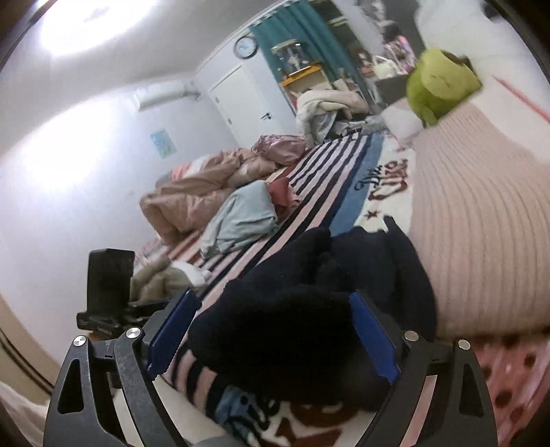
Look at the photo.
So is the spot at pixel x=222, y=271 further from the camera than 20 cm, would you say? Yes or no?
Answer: Yes.
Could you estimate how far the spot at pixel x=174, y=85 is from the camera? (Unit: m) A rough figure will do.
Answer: Approximately 2.54 m.
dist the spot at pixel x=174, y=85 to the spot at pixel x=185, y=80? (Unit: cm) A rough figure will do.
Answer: Approximately 43 cm.
